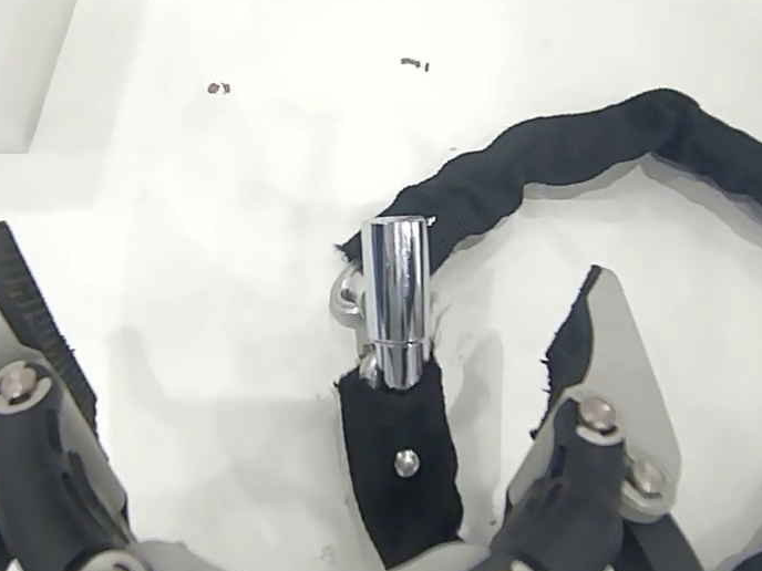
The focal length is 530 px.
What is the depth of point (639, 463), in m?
0.082
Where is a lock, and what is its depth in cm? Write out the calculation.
Location: (397, 300)
Endpoints: (379, 217), (382, 385)
Span in the image = √((382 − 379)² + (385 − 217)²) = 168 px
Actual span ≈ 4.5 cm
Depth = focal length × actual span ÷ span in the image = 530 × 4.5 ÷ 168 = 14.2 cm
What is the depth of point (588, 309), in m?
0.108
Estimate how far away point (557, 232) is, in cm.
18.3
